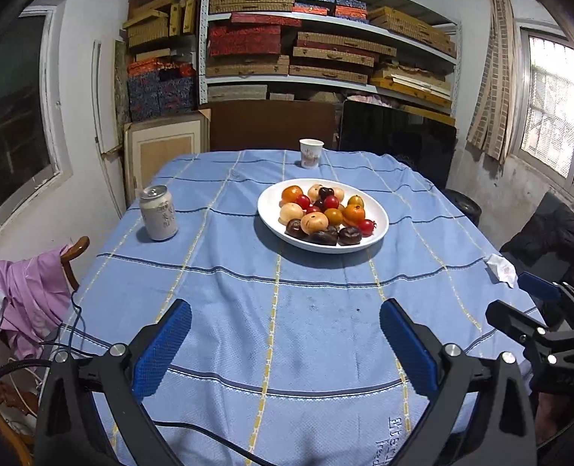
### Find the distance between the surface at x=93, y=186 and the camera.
107 cm

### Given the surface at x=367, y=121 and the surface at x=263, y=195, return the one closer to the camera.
the surface at x=263, y=195

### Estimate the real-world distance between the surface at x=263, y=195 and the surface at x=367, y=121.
122 cm

